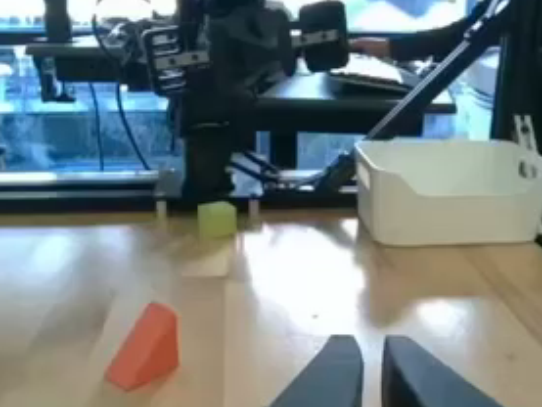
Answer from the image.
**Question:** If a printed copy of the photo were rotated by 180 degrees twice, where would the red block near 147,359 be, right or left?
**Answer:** left

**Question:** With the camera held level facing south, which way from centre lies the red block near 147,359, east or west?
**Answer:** east

